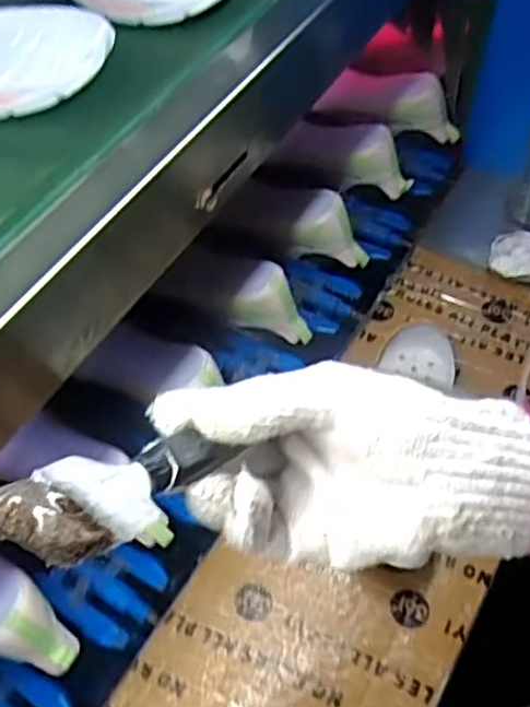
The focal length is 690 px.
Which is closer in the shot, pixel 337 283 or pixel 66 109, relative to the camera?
pixel 66 109

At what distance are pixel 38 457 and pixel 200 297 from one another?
265 millimetres

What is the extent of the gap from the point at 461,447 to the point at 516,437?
0.03m

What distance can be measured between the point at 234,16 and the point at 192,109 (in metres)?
0.08

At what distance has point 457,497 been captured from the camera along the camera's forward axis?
0.28 m

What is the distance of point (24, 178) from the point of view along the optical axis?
43.7 cm

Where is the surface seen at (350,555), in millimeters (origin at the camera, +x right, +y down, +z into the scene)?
(35, 83, 292)

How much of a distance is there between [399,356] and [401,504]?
0.47m

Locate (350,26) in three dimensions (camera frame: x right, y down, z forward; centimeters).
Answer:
(10.1, -38.9, 80.9)

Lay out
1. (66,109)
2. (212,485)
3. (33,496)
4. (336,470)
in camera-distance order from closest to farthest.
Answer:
(33,496), (212,485), (336,470), (66,109)

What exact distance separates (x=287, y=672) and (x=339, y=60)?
2.336 ft

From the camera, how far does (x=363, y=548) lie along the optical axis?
0.29 metres

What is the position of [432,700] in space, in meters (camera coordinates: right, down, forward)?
(0.138, 0.287, 0.594)

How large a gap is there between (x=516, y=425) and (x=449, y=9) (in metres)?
0.65

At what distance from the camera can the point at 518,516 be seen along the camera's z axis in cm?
28.7

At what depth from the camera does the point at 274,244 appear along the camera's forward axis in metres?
0.87

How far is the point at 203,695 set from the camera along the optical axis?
0.60 meters

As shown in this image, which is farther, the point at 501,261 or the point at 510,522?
the point at 501,261

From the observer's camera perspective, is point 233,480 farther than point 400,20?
No

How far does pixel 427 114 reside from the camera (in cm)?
89.0

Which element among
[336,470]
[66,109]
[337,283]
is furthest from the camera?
[337,283]

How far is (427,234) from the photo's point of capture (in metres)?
0.96

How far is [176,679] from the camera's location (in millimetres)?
606
